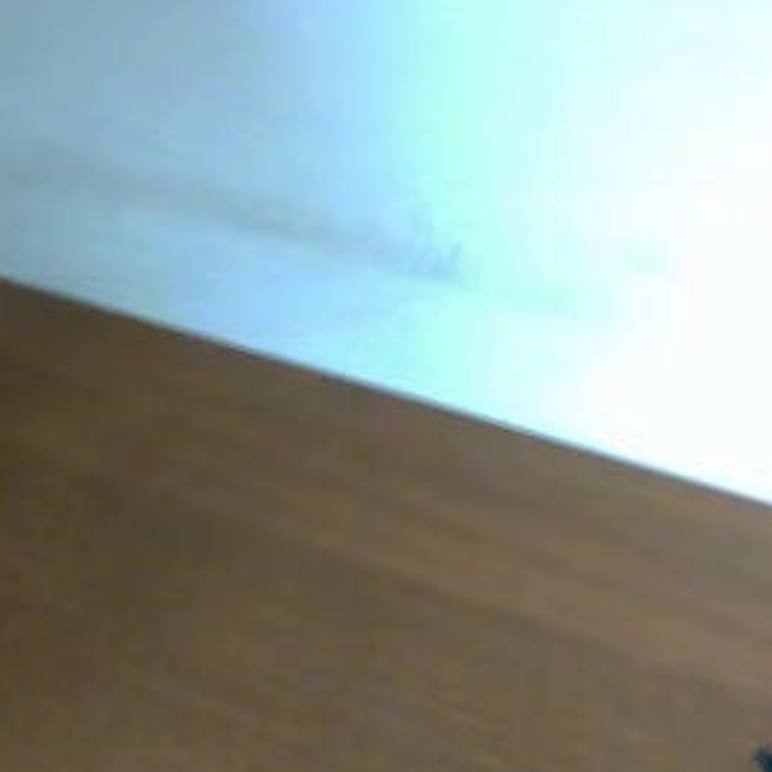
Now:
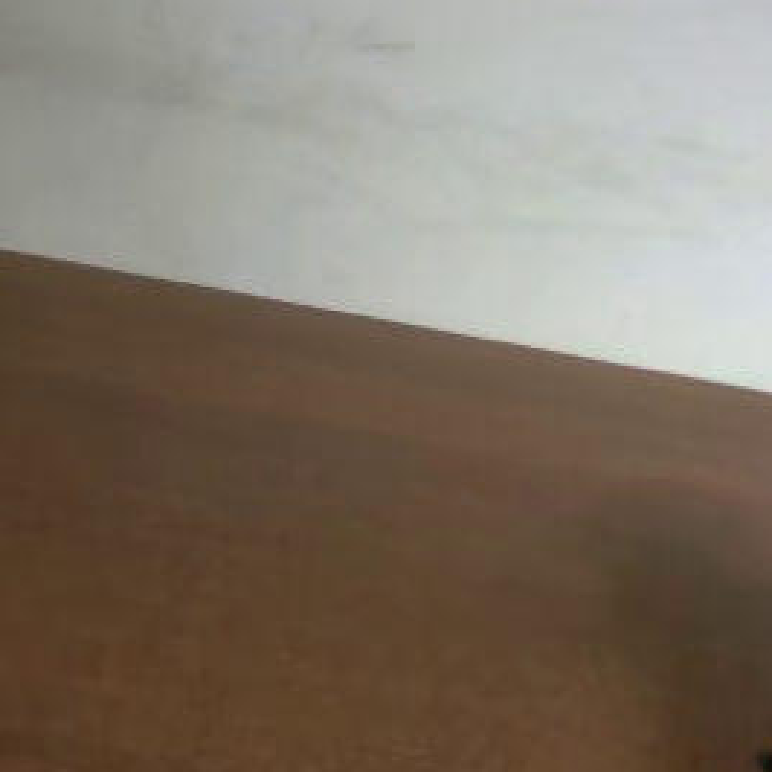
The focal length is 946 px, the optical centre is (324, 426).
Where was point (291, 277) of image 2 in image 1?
[534, 414]
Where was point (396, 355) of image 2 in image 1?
[621, 517]
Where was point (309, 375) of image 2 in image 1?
[533, 551]
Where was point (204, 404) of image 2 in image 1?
[437, 595]
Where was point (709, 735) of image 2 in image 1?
out of view
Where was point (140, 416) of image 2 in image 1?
[383, 610]
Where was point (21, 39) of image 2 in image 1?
[297, 214]
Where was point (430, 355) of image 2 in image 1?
[655, 516]
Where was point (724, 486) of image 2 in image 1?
out of view
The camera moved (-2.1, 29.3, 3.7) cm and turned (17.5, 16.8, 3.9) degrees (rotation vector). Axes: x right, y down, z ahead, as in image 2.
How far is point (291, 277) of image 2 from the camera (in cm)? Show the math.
Same point in image 1: (534, 414)
Lens distortion: small
Corrected for the turn = (534, 414) rotated by (-17.5, -16.8, -3.9) degrees = (263, 705)
Shift in y = 705 - 277 = 428 px
Pixels from centre = 705 - 426 = 279 px
Depth = (focal length * move down - pixels from centre * move ahead) / shift = (946 * 29.3 - 279 * 3.7) / 428 = (27717.8 - 1032.3) / 428 = 26685.5 / 428 = 62.3 cm
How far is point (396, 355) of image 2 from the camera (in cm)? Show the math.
Same point in image 1: (621, 517)
Lens distortion: small
Corrected for the turn = (621, 517) rotated by (-17.5, -16.8, -3.9) degrees = (359, 804)
Shift in y = 804 - 355 = 449 px
Pixels from centre = 804 - 426 = 378 px
Depth = (focal length * move down - pixels from centre * move ahead) / shift = (946 * 29.3 - 378 * 3.7) / 449 = (27717.8 - 1398.6) / 449 = 26319.2 / 449 = 58.6 cm
